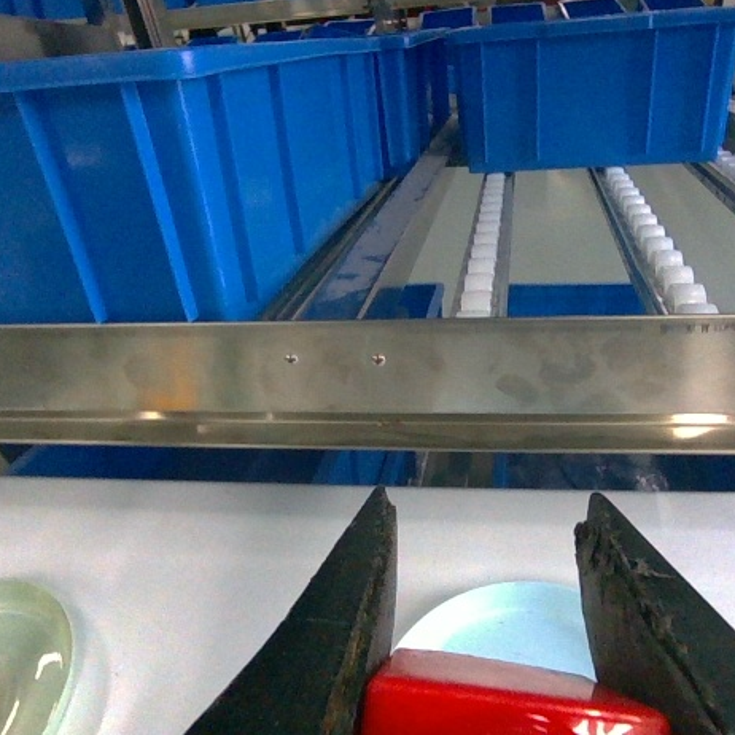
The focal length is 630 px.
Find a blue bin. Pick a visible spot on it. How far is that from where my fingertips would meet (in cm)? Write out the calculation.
Where the fingertips would meet: at (487, 508), depth ≈ 10.1 cm
Blue bin: at (630, 89), depth ≈ 75.1 cm
Ahead = object depth - fingertip depth = 75.1 - 10.1 = 65.0 cm
Right of the fingertips ≈ 22.9 cm
Down from the fingertips ≈ -35.1 cm
Straight-line distance = √(ahead² + right² + down²) = √(65.0² + 22.9² + (-35.1)²) = 77.3 cm
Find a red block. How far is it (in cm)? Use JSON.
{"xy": [425, 691], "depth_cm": 6.9}
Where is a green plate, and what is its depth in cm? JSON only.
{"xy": [8, 624], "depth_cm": 43.2}
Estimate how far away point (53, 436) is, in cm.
45.6
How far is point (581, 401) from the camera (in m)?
0.384
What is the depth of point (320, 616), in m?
0.070
